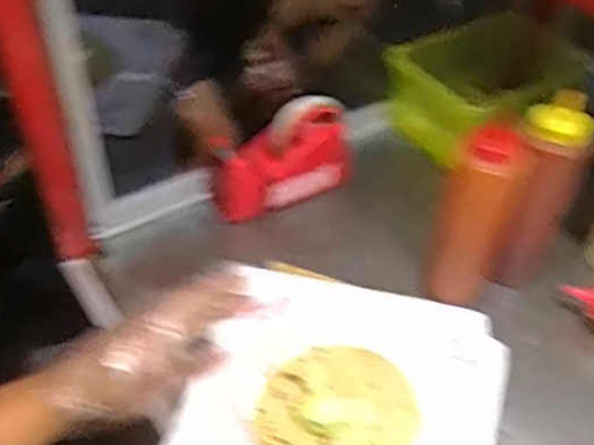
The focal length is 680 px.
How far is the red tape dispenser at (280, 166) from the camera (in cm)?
75.5
